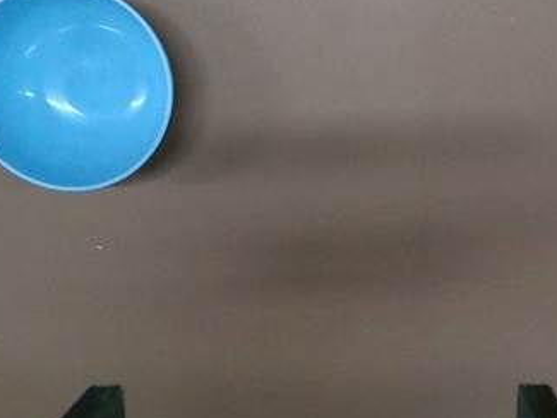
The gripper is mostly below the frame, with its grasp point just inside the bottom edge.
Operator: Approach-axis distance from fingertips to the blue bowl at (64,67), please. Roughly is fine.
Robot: 0.30 m
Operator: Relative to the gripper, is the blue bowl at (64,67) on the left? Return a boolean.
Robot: true
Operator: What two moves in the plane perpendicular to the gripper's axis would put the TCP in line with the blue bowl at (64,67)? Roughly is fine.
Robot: left 0.20 m, then up 0.09 m
